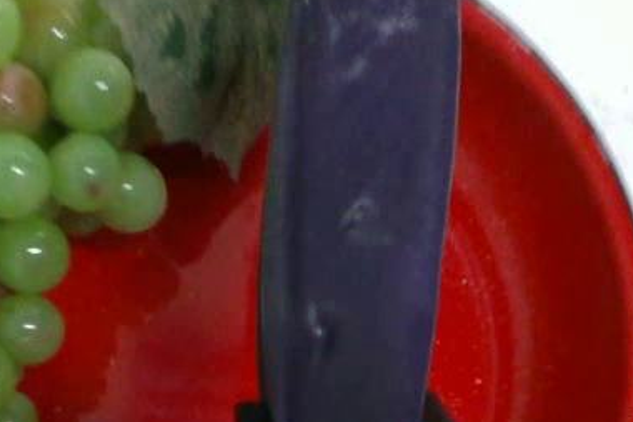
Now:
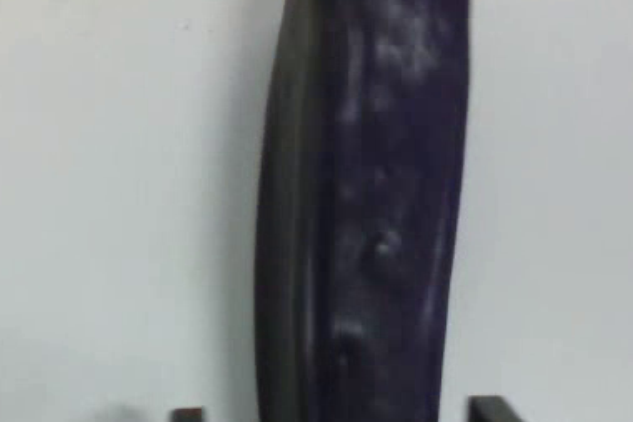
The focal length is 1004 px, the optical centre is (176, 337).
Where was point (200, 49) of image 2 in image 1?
out of view
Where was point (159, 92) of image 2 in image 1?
out of view
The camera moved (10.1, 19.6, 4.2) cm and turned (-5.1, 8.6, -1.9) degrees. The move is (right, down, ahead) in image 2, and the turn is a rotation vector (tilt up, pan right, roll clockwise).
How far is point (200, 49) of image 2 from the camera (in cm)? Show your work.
In image 1: out of view, so can't triangulate
Depth ≈ 24.3 cm
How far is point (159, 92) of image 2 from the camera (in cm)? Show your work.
In image 1: out of view, so can't triangulate
Depth ≈ 24.0 cm
